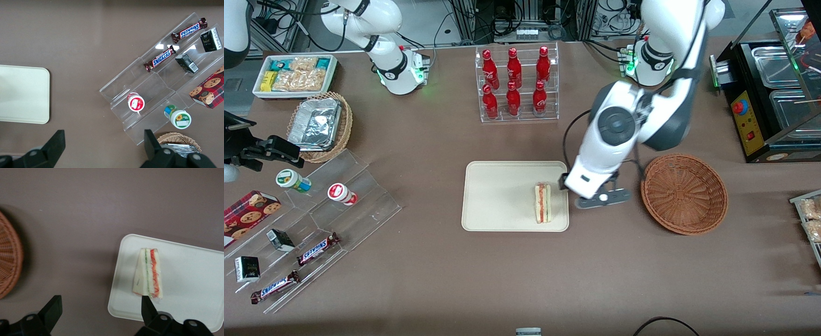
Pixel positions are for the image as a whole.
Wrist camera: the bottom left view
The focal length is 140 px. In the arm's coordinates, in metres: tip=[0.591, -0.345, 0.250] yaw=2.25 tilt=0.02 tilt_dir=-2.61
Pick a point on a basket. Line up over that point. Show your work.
Basket: pixel (8, 262)
Going straight down, the gripper lands at: (108, 259)
Gap right in the picture ≈ -0.288 m
Gap up in the picture ≈ -0.003 m
Picture right, in the arm's axes = (cos(yaw), sin(yaw)) = (cos(2.25), sin(2.25)) = (-0.628, 0.778)
Picture up, in the arm's axes = (-sin(yaw), cos(yaw)) = (-0.778, -0.628)
Move = gap right × picture right + gap up × picture up = -0.288 × (-0.628, 0.778) + (-0.003) × (-0.778, -0.628) = (0.183, -0.222) m
New position = tip + move = (0.591, -0.345) + (0.183, -0.222) = (0.774, -0.567) m
Distance to move = √(0.183² + (-0.222)²) = 0.288 m
Already lined up (within 0.02 m)? 0.288 ≥ 0.02, so no
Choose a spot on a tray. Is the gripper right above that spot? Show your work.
Tray: pixel (188, 283)
Going straight down, the gripper lands at: (108, 259)
Gap right in the picture ≈ 0.250 m
Gap up in the picture ≈ -0.079 m
Picture right, in the arm's axes = (cos(yaw), sin(yaw)) = (cos(2.25), sin(2.25)) = (-0.628, 0.778)
Picture up, in the arm's axes = (-sin(yaw), cos(yaw)) = (-0.778, -0.628)
Move = gap right × picture right + gap up × picture up = 0.250 × (-0.628, 0.778) + (-0.079) × (-0.778, -0.628) = (-0.096, 0.244) m
New position = tip + move = (0.591, -0.345) + (-0.096, 0.244) = (0.495, -0.101) m
Distance to move = √((-0.096)² + 0.244²) = 0.262 m
Lined up (within 0.02 m)? 0.262 ≥ 0.02, so no
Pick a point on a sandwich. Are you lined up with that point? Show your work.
Sandwich: pixel (150, 273)
Going straight down, the gripper lands at: (108, 259)
Gap right in the picture ≈ 0.113 m
Gap up in the picture ≈ -0.031 m
Picture right, in the arm's axes = (cos(yaw), sin(yaw)) = (cos(2.25), sin(2.25)) = (-0.628, 0.778)
Picture up, in the arm's axes = (-sin(yaw), cos(yaw)) = (-0.778, -0.628)
Move = gap right × picture right + gap up × picture up = 0.113 × (-0.628, 0.778) + (-0.031) × (-0.778, -0.628) = (-0.047, 0.107) m
New position = tip + move = (0.591, -0.345) + (-0.047, 0.107) = (0.544, -0.238) m
Distance to move = √((-0.047)² + 0.107²) = 0.117 m
Lined up (within 0.02 m)? 0.117 ≥ 0.02, so no
